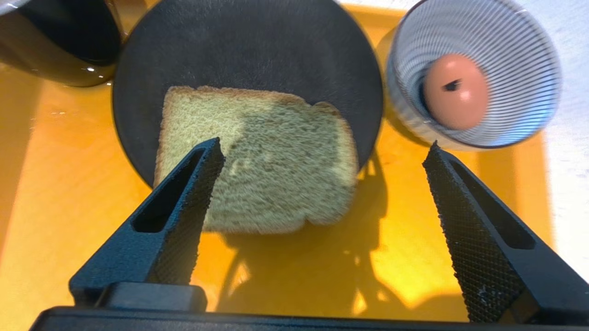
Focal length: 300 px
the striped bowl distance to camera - 8.5 inches
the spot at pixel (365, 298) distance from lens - 8.7 inches
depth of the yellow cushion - Not in frame
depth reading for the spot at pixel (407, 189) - 9.5 inches
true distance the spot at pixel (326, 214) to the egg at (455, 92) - 5.0 inches
